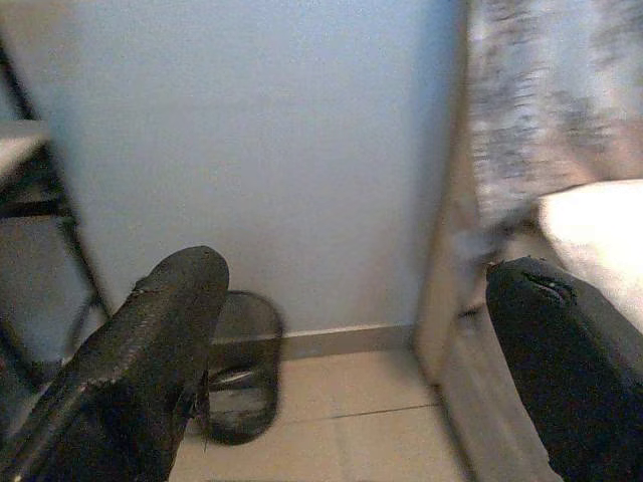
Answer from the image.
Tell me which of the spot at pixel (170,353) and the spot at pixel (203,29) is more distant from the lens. the spot at pixel (203,29)
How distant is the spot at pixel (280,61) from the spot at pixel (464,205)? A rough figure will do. 40cm
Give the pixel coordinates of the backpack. backpack not visible
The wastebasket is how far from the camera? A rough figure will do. 96cm
